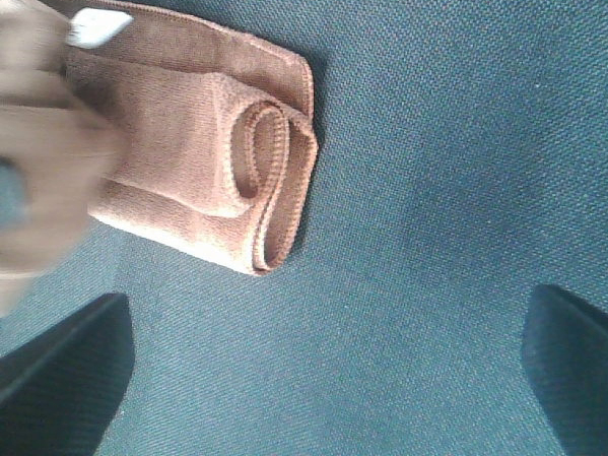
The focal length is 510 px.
**Looking at the gripper, is the tag located at (99, 24) off to its left or its right? Use a full sentence.**
To grasp the tag located at (99, 24), the jaws have to slide left.

**In the hand cam, gripper up or down to aim squarely at the towel located at (210, 103)? Use a full sentence.**
To point right at the towel located at (210, 103), the image-frame shift for the gripper is up.

**Which direction and how far sideways to align the fingertips with the towel located at (210, 103) (inches)? Use a full sentence.**
The horizontal offset in the image from the tool tip to the towel located at (210, 103) is 1.8 in to the left.

**Please report the up or down distance, in the wrist camera image, between the gripper's pointing line and the tag located at (99, 24). Give it in inches. Use a full sentence.**
The end-effector-frame vertical offset from the gripper line to the tag located at (99, 24) comes out to 2.4 in up.

**how far ahead along the gripper direction is the tag located at (99, 24)
Give it in inches. Use a full sentence.**
Along where the gripper points, the separation between its tips and the tag located at (99, 24) is 6.4 in.

